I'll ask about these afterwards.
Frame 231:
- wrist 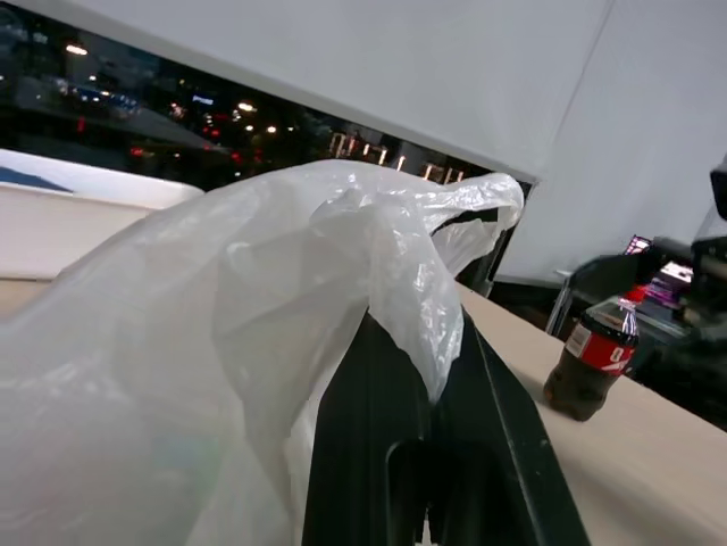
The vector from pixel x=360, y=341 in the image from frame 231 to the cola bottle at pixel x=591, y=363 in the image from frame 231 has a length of 0.45 m.
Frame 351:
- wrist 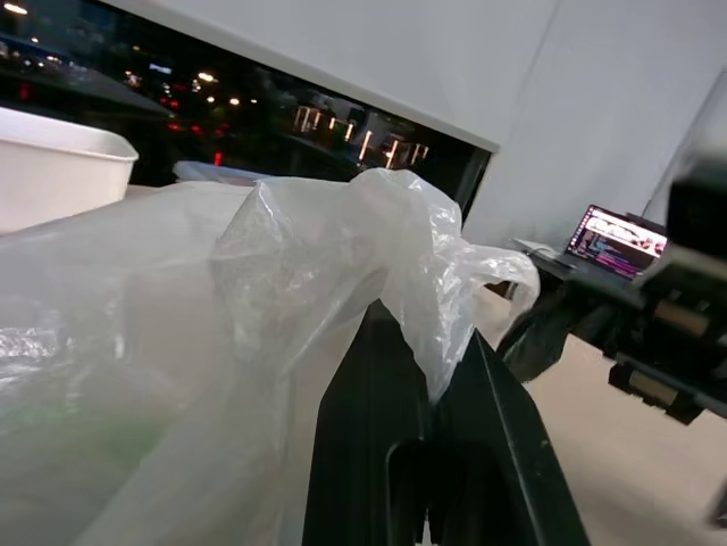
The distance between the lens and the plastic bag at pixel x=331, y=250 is 0.10 m.
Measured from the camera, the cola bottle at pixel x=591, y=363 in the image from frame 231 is 0.45 m away.
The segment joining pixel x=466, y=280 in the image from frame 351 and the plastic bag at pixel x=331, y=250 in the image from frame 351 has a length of 0.03 m.
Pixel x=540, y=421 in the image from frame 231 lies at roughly 0.06 m from the camera.
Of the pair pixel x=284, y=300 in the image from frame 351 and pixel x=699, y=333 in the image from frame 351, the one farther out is pixel x=699, y=333 in the image from frame 351.
